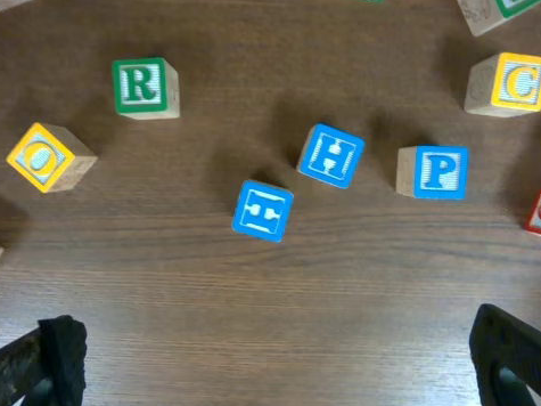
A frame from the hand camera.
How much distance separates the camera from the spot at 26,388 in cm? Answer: 7.2
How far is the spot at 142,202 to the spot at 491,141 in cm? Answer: 23.5
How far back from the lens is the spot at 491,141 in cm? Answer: 24.4
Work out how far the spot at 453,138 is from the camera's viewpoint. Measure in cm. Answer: 24.4
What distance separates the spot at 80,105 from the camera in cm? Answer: 24.1
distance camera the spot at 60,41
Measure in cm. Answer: 23.7
